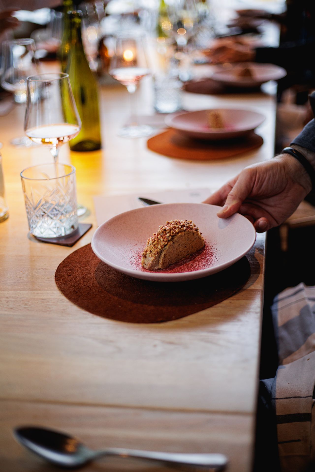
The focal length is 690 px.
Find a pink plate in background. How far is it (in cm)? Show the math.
Position in the image: (148, 221)
Edge pixels: (91, 242), (255, 238)
Size in pixels = √((255 - 91)² + (242 - 238)²) = 164 px
True size ≈ 26.2 cm
Depth = focal length × true size / size in pixels = 690 × 26.2 / 164 = 110.2 cm
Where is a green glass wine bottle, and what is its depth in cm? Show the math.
Position in the image: (82, 90)
Edge pixels: (73, 11), (90, 149)
Size in pixels = √((90 - 73)² + (149 - 11)²) = 139 px
True size ≈ 31.6 cm
Depth = focal length × true size / size in pixels = 690 × 31.6 / 139 = 156.9 cm
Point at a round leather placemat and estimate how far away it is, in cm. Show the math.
Position in the image: (141, 293)
Edge pixels: (57, 285), (237, 290)
Size in pixels = √((237 - 57)² + (290 - 285)²) = 180 px
True size ≈ 26.7 cm
Depth = focal length × true size / size in pixels = 690 × 26.7 / 180 = 102.3 cm
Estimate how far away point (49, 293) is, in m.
1.04
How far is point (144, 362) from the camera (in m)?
0.92
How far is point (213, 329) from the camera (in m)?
0.96
